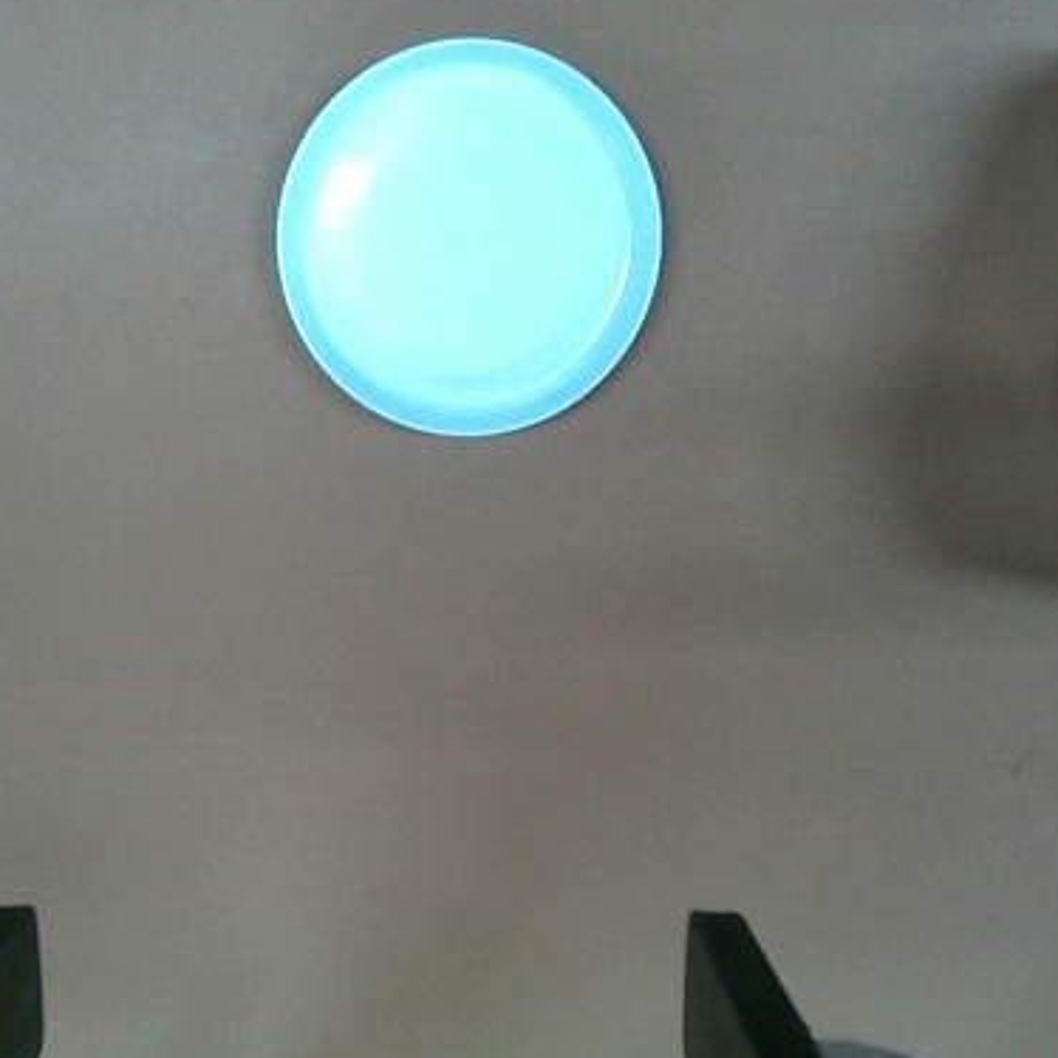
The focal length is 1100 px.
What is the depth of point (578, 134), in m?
0.522
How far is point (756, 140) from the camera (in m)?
0.527
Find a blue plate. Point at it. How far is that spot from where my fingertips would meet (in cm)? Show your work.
Where the fingertips would meet: at (361, 972), depth ≈ 16.4 cm
Blue plate: at (468, 219), depth ≈ 53.9 cm
Forward = object depth − fingertip depth = 53.9 − 16.4 = 37.5 cm
Right of the fingertips ≈ 2.9 cm
Down from the fingertips ≈ -22.9 cm
Straight-line distance = √(forward² + right² + down²) = √(37.5² + 2.9² + (-22.9)²) = 44.0 cm
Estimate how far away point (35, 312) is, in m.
0.570
